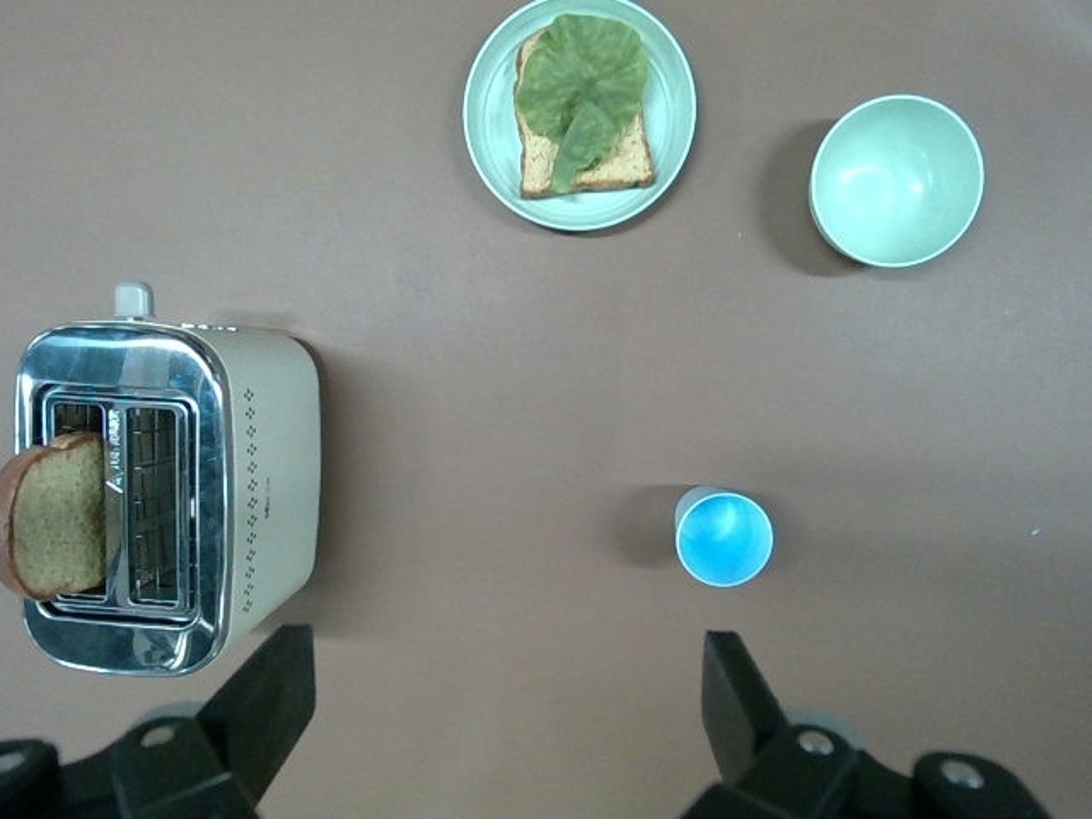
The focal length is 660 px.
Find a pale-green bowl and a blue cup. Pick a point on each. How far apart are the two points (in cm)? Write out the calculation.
Pale-green bowl: pixel (896, 171), depth ≈ 56.5 cm
Blue cup: pixel (722, 529), depth ≈ 59.1 cm
Gap across the image ≈ 34.4 cm
Depth gap = 59.1 - 56.5 = 2.6 cm
Distance = sqrt(gap across the image^2 + depth gap^2) = sqrt(34.4^2 + 2.6^2) = 34.5 cm
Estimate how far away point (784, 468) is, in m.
0.608
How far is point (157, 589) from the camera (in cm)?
47.4
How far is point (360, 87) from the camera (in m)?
0.595
